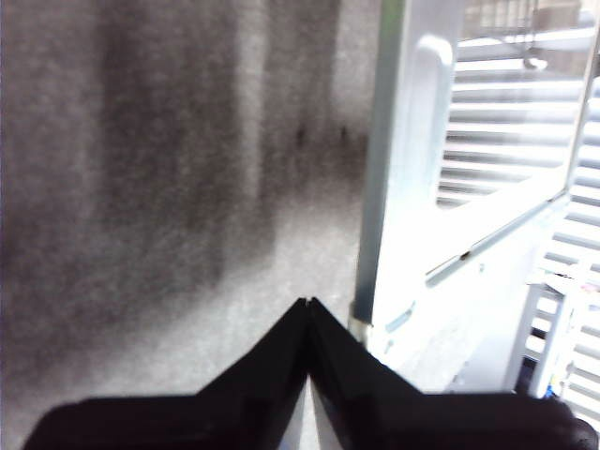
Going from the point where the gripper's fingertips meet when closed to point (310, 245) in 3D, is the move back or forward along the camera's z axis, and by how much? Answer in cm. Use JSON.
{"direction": "forward", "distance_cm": 5.5}

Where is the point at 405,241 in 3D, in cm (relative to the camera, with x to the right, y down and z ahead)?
(2.6, 0.4, 11.3)

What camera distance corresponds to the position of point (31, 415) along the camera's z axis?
0.339 feet

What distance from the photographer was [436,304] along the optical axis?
14.7 cm

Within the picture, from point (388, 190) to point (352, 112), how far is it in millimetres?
87

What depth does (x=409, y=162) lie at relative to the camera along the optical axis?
0.335 ft

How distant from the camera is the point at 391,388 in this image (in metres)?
0.080

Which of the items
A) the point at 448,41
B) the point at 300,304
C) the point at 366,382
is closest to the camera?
the point at 366,382

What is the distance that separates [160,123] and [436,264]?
10.0 centimetres

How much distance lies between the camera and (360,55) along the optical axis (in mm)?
169

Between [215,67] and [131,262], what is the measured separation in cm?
5.9

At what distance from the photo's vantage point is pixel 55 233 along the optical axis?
0.097 m

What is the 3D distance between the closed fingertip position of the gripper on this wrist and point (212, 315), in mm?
39

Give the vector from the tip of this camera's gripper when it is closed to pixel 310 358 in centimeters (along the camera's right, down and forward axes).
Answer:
(0.0, 0.5, -1.1)

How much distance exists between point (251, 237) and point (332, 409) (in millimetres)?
76

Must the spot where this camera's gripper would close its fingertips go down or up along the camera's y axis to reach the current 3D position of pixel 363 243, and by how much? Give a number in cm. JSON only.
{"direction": "up", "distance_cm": 2.5}

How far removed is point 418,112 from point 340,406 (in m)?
0.066

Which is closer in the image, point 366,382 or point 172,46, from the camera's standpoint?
point 366,382

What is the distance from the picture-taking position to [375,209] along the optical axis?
0.101 m

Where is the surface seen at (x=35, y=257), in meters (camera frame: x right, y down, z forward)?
(-0.060, 0.007, 0.095)

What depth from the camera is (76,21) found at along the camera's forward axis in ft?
0.293

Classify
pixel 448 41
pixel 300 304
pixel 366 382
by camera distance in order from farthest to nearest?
1. pixel 300 304
2. pixel 448 41
3. pixel 366 382

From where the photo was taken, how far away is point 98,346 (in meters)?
0.113

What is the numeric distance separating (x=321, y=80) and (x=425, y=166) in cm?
6.4

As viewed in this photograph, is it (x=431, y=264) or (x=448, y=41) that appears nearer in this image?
(x=448, y=41)

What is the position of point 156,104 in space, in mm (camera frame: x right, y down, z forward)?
(-38, -31, 108)

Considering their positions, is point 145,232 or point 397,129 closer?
point 397,129
